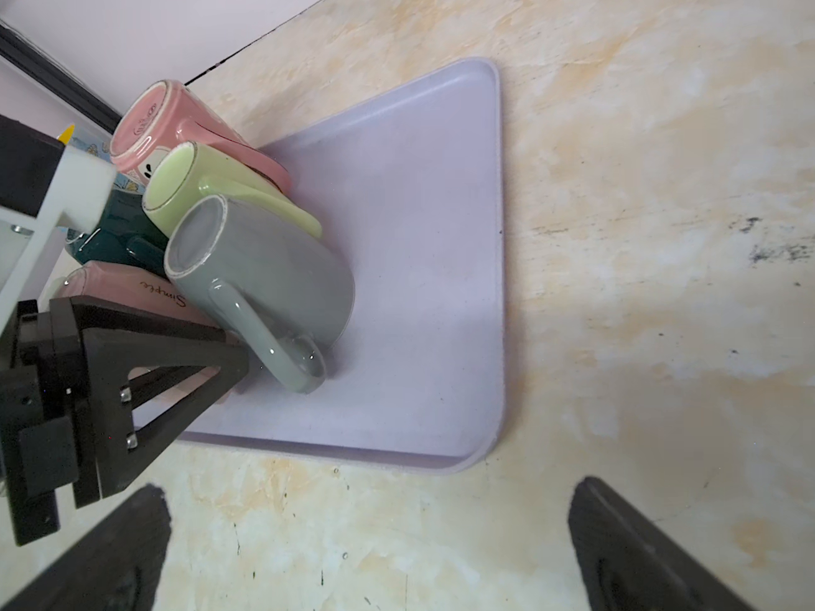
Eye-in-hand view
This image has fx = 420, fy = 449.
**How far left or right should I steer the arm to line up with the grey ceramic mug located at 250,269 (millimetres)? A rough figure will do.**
70 mm to the left

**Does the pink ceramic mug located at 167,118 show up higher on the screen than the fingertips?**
yes

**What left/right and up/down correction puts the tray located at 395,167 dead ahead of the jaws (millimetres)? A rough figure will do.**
17 mm to the right, 7 mm up

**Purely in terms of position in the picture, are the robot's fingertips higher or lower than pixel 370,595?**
higher

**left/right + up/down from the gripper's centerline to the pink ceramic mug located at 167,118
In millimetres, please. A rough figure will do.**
159 mm to the left, 41 mm up

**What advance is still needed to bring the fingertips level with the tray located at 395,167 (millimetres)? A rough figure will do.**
about 266 mm

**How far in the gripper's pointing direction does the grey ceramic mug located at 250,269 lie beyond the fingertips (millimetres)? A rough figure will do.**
about 150 mm

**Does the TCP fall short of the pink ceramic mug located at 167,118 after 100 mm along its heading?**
yes

